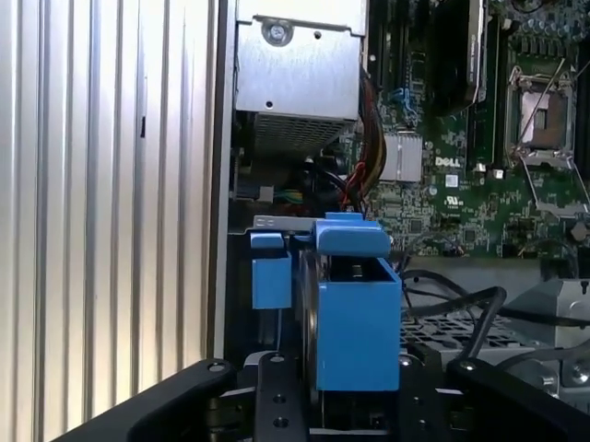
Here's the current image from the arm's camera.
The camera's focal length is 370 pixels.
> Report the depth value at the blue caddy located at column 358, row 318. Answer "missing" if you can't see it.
That's 97 millimetres.
